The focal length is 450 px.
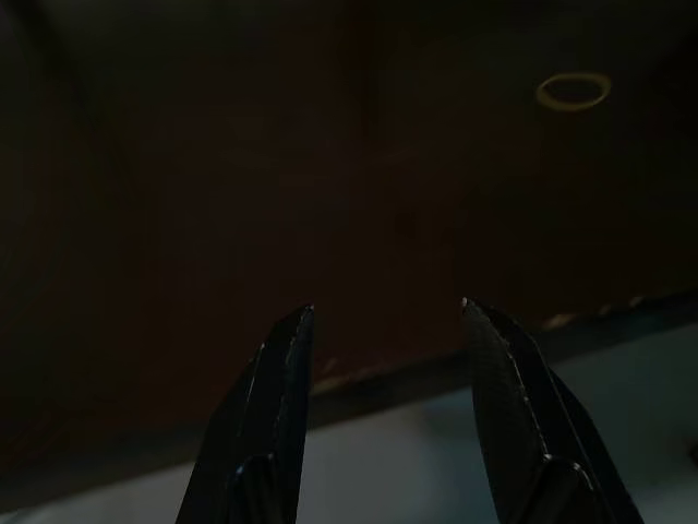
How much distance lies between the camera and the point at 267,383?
3.10 inches

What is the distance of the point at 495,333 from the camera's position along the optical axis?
9.0 centimetres

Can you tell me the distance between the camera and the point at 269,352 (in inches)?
3.42

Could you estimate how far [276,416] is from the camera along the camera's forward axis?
0.07 metres

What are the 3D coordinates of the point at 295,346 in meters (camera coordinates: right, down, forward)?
(-0.011, 0.017, 0.090)

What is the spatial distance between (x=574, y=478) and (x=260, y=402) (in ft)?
0.16

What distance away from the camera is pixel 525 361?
3.21 inches

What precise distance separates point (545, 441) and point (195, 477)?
5.3 centimetres

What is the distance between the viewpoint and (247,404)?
0.07m

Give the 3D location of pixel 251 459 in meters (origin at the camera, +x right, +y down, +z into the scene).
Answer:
(-0.015, 0.029, 0.066)

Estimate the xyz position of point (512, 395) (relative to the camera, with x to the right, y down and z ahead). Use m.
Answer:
(0.028, 0.023, 0.078)

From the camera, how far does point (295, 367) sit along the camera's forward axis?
0.09 meters

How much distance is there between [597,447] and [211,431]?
61 mm

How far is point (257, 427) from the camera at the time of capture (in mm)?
71

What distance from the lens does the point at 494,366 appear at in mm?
88
